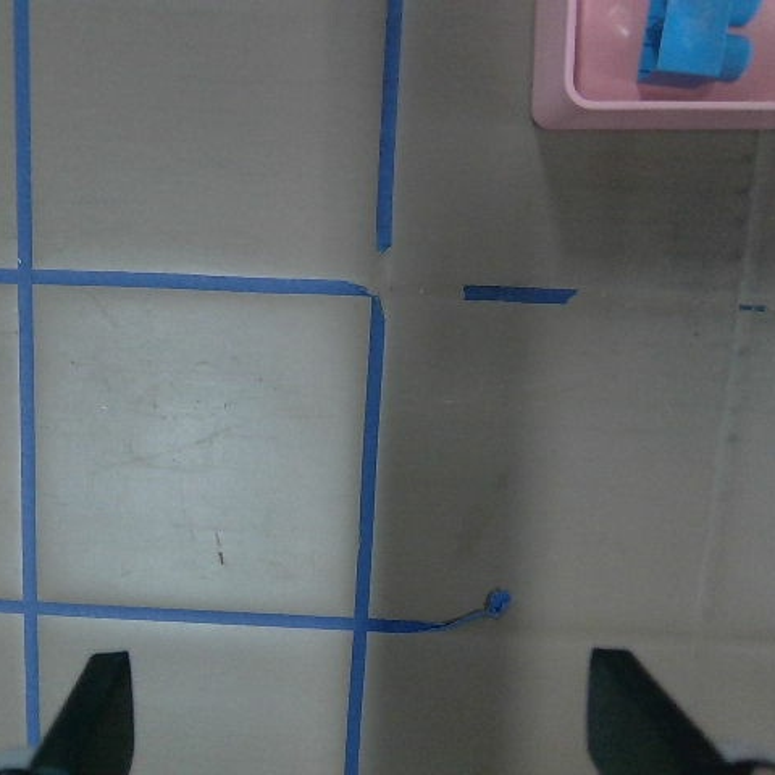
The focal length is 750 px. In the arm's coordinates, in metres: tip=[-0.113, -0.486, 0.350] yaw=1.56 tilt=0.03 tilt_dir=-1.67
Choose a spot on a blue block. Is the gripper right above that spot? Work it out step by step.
Blue block: at (691, 49)
Spot straight below the gripper: (341, 416)
Offset right in the picture ~ 0.210 m
Offset up in the picture ~ 0.220 m
Picture right, in the arm's axes = (cos(yaw), sin(yaw)) = (cos(1.56), sin(1.56)) = (0.011, 1.000)
Picture up, in the arm's axes = (-sin(yaw), cos(yaw)) = (-1.000, 0.011)
Move = offset right * picture right + offset up * picture up = 0.210 * (0.011, 1.000) + 0.220 * (-1.000, 0.011) = (-0.218, 0.212) m
Goal = tip + move = (-0.113, -0.486) + (-0.218, 0.212) = (-0.331, -0.274) m
Length of the move = sqrt((-0.218)**2 + 0.212**2) = 0.304 m
Lined up (within 0.02 m)? 0.304 >= 0.02, so no
